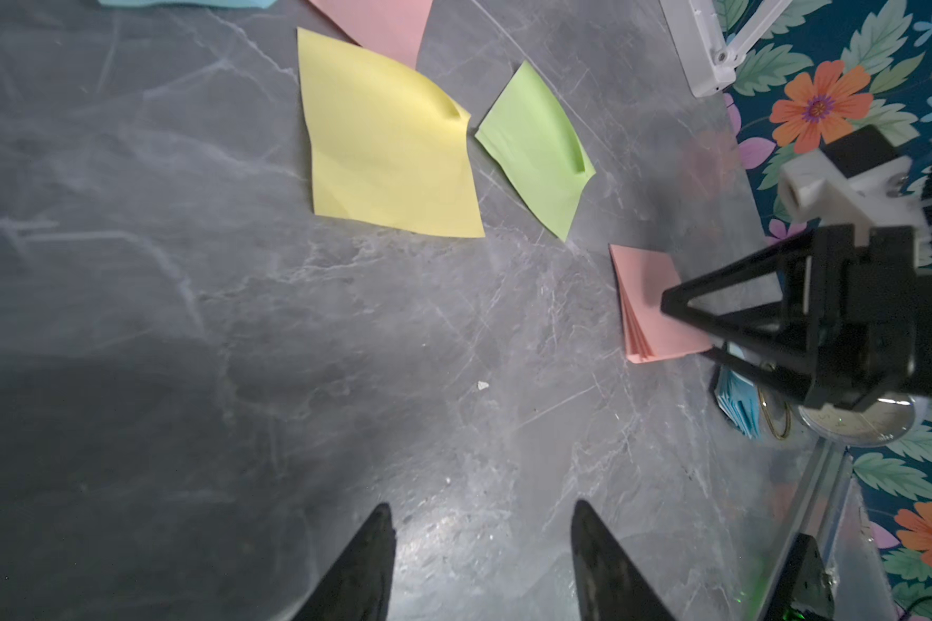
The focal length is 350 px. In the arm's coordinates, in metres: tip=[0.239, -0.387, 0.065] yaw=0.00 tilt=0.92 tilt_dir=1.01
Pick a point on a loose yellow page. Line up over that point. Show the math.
Loose yellow page: at (384, 143)
Where the gripper would land: (413, 491)
Error right in the picture ≈ -0.024 m
Error up in the picture ≈ 0.131 m
Picture right, in the arm's axes = (cos(yaw), sin(yaw)) = (cos(0.00), sin(0.00)) = (1.000, 0.000)
Picture up, in the arm's axes = (-sin(yaw), cos(yaw)) = (0.000, 1.000)
Move = error right × picture right + error up × picture up = -0.024 × (1.000, 0.000) + 0.131 × (0.000, 1.000) = (-0.024, 0.131) m
New position = tip + move = (0.239, -0.387) + (-0.024, 0.131) = (0.215, -0.256) m
Distance to move = √((-0.024)² + 0.131²) = 0.133 m
Already lined up (within 0.02 m)? 0.133 ≥ 0.02, so no
